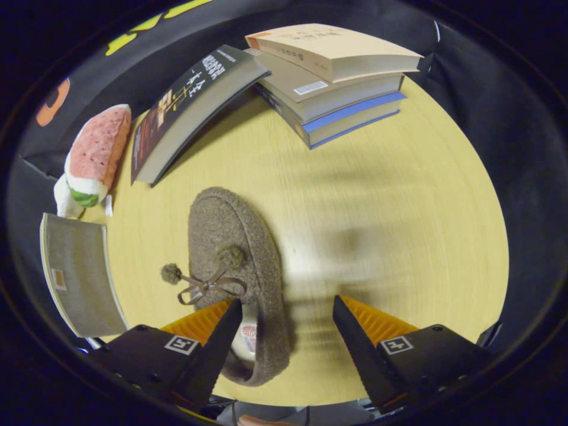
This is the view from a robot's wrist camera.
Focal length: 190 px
(1) Give the pixel coordinates of the slipper. Answer in JSON.
Solution: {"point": [233, 260]}
(2) For this image, determine the depth of the counter @ (x=384, y=236). Answer in centimeters. Round it. Answer in JSON.
Solution: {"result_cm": 18}
(3) Estimate how far from the lens the spot at pixel (x=167, y=153) is. Answer in centimeters. Round it. Answer in JSON.
Solution: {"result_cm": 22}
